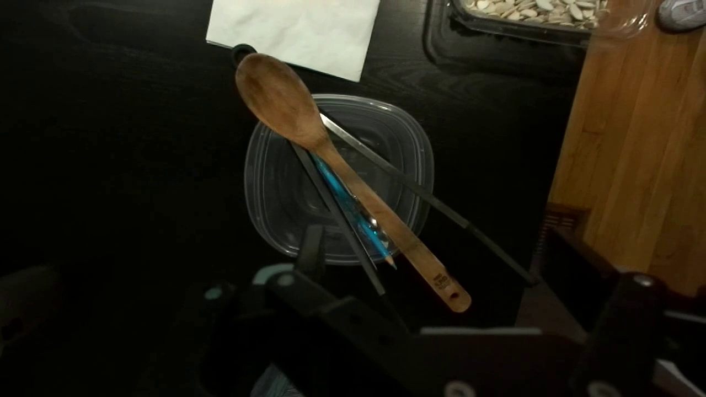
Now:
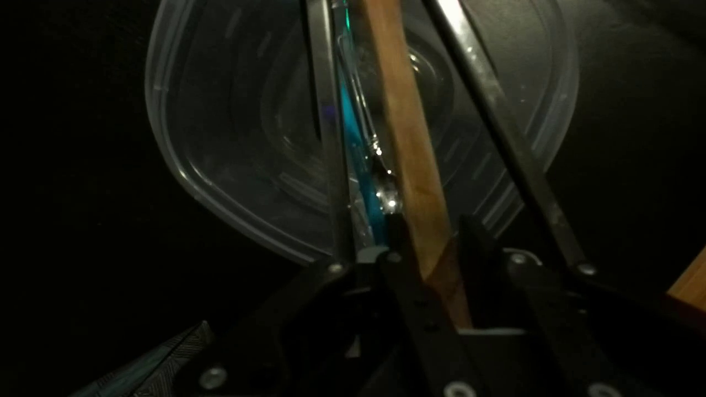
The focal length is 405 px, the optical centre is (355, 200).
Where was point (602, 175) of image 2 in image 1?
[482, 155]
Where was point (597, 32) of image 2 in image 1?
[445, 88]
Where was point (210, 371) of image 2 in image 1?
on the gripper
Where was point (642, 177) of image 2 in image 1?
[504, 147]
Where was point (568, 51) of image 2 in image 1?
[417, 131]
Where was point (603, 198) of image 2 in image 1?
[489, 167]
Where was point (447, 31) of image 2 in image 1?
[362, 156]
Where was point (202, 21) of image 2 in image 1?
[263, 183]
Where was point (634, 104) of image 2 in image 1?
[481, 114]
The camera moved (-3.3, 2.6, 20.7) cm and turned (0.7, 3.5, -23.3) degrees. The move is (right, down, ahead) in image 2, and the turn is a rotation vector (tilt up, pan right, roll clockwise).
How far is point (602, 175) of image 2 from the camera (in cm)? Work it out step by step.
Match in image 1: (482, 155)
Lens distortion: small
With the camera's turn undone = (482, 155) rotated by (-0.7, -3.5, 23.3) degrees = (462, 209)
Disparity in x = 462 - 602 = -140 px
Pixels from centre = 462 - 355 = 107 px
Depth = (focal length * move right - pixels from centre * move ahead) / disparity = (405 * (-3.3) - 107 * 20.7) / (-140) = (-1336.5 - 2214.9) / (-140) = -3551.4 / (-140) = 25.4 cm
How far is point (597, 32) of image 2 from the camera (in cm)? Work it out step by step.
Match in image 1: (445, 88)
Lens distortion: small
With the camera's turn undone = (445, 88) rotated by (-0.7, -3.5, 23.3) degrees = (455, 134)
Disparity in x = 455 - 597 = -142 px
Pixels from centre = 455 - 355 = 100 px
Depth = (focal length * move right - pixels from centre * move ahead) / disparity = (405 * (-3.3) - 100 * 20.7) / (-142) = (-1336.5 - 2070) / (-142) = -3406.5 / (-142) = 24.0 cm
